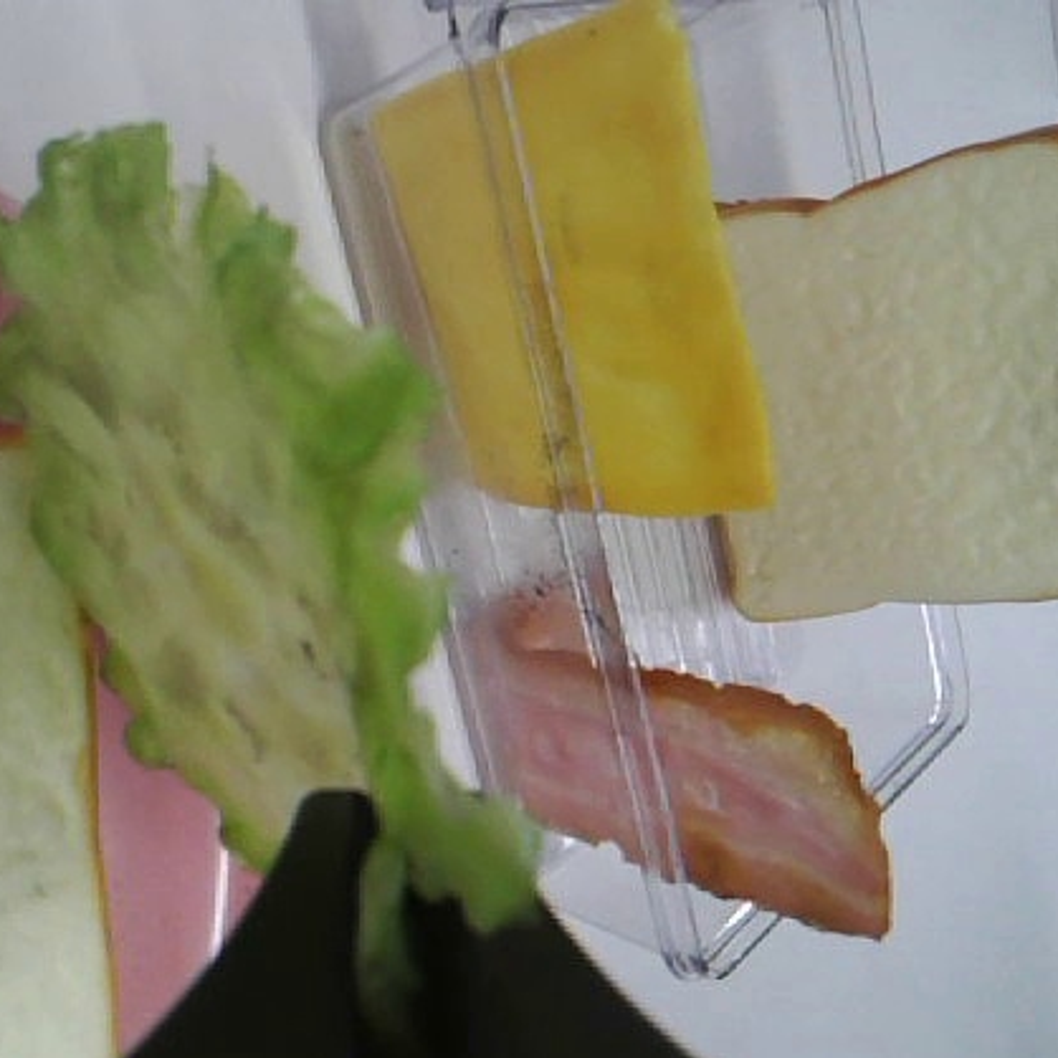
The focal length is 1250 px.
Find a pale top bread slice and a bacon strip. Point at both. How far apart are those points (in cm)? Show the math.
Pale top bread slice: pixel (975, 327), depth ≈ 27.2 cm
Bacon strip: pixel (778, 816), depth ≈ 21.2 cm
Difference in the image plane ≈ 11.1 cm
Depth difference = 27.2 − 21.2 = 6.0 cm
Total distance = √(difference in the image plane² + depth difference²) = √(11.1² + 6.0²) = 12.6 cm
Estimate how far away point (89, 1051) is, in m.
0.18
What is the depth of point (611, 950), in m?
0.31
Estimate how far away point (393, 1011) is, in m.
0.09
